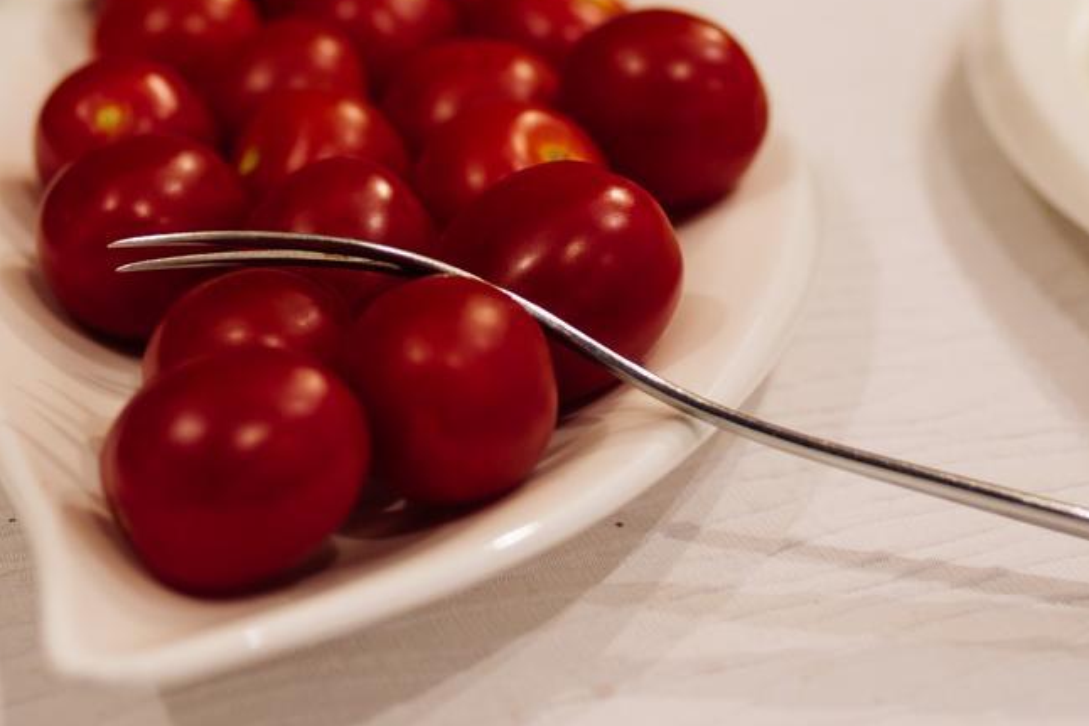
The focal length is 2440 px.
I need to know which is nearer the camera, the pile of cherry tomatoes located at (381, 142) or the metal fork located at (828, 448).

metal fork

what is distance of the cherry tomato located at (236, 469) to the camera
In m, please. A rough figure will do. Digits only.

0.30

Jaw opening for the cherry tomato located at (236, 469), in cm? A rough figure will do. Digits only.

3

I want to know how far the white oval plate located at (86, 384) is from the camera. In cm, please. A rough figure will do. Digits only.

34

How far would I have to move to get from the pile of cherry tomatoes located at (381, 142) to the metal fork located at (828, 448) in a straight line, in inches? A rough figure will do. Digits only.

4

